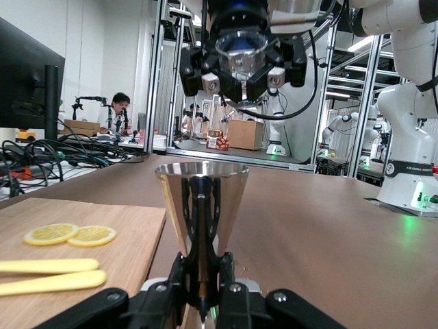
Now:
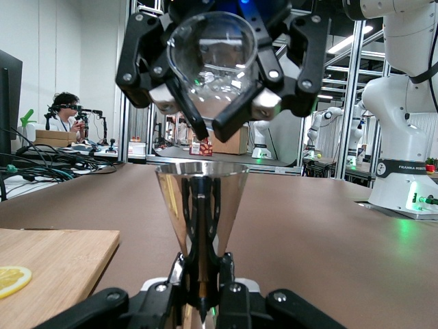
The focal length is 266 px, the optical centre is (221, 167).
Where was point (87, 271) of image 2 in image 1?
[152, 233]
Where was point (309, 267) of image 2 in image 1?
[319, 244]
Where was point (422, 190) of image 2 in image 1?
[427, 190]
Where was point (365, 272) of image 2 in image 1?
[365, 251]
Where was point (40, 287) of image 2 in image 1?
[124, 240]
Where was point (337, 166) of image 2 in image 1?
[350, 165]
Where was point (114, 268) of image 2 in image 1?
[167, 234]
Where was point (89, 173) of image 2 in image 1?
[121, 162]
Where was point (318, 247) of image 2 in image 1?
[328, 231]
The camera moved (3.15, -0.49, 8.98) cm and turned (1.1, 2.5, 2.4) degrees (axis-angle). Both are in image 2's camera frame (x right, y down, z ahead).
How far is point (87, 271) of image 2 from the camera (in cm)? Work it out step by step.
In image 1: (152, 233)
Lens distortion: small
Corrected for the turn = (152, 233) rotated by (-1.1, -2.5, -2.4) degrees = (142, 242)
Disparity in x = 142 − 87 = 55 px
Pixels from centre = 142 − 221 = -79 px
Depth = (focal length × move right − pixels from centre × move ahead) / disparity = (266 × 3.15 − (-79) × 8.98) / 55 = (837.9 − (-709.42)) / 55 = 1547.32 / 55 = 28.1 cm
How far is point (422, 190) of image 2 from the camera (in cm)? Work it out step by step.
In image 1: (427, 190)
Lens distortion: small
Corrected for the turn = (427, 190) rotated by (-1.1, -2.5, -2.4) degrees = (410, 186)
Disparity in x = 410 − 422 = -12 px
Pixels from centre = 410 − 221 = 189 px
Depth = (focal length × move right − pixels from centre × move ahead) / disparity = (266 × 3.15 − 189 × 8.98) / (-12) = (837.9 − 1697.22) / (-12) = -859.32 / (-12) = 71.6 cm
